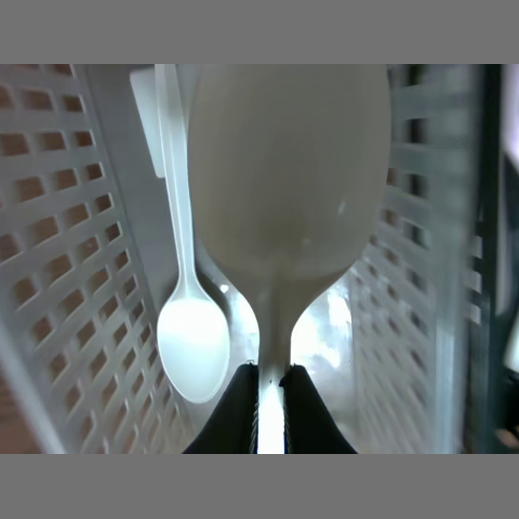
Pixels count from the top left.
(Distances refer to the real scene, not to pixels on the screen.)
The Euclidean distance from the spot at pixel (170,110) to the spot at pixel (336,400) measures 0.181m.
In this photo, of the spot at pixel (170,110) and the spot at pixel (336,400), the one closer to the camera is the spot at pixel (170,110).
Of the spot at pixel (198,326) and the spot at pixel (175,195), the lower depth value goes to the spot at pixel (175,195).
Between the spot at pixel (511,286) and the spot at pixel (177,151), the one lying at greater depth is the spot at pixel (511,286).
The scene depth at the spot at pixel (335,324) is 0.191m.
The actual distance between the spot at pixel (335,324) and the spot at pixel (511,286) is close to 0.092m.
